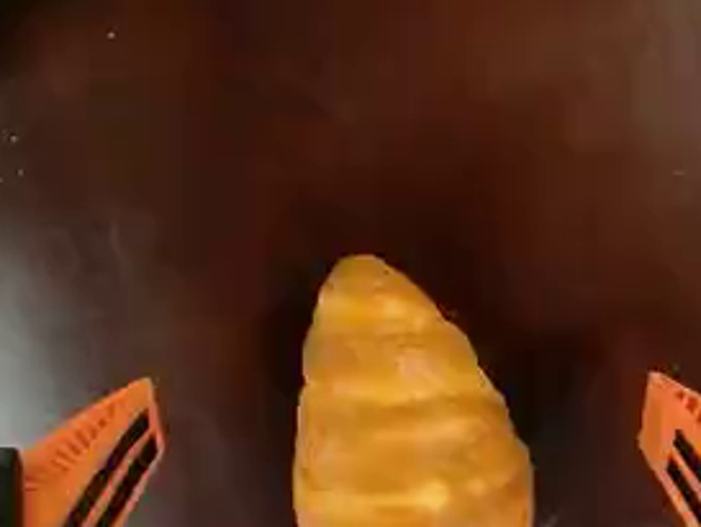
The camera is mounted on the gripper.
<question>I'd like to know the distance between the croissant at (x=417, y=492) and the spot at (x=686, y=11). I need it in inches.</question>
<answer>Close to 6.0 inches.</answer>
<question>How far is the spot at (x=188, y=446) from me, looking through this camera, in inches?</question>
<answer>I'd estimate 8.3 inches.</answer>
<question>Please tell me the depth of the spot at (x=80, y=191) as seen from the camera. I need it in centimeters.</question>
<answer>20.3 centimeters, roughly.</answer>
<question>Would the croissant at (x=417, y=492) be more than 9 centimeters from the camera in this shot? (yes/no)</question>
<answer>yes</answer>
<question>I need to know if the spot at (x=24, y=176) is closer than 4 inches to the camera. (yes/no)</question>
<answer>no</answer>
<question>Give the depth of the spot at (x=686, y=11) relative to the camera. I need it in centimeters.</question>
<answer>The depth is 16.6 centimeters.</answer>
